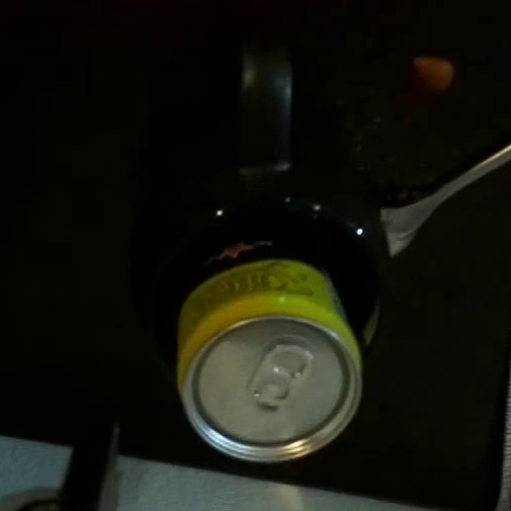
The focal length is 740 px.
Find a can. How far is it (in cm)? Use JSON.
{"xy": [270, 355], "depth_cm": 21.7}
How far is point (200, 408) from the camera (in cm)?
23.2
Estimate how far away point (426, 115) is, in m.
0.33
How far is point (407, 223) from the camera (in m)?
0.35
